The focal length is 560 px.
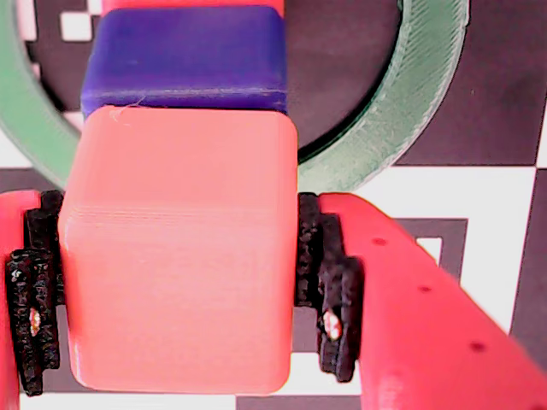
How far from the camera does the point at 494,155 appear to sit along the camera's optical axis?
12.9cm

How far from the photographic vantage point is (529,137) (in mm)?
126

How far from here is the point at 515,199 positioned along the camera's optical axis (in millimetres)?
133

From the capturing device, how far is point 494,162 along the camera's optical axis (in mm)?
129

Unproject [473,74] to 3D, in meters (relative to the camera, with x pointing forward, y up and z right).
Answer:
(0.120, 0.028, 0.039)

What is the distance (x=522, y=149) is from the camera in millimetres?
128

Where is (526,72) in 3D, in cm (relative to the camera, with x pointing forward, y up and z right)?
(12.0, 2.8, 5.2)

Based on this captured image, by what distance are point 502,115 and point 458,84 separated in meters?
0.014

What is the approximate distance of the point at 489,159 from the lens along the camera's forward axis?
129 millimetres

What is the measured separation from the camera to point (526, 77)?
0.396ft

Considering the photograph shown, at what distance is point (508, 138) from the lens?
12.7cm
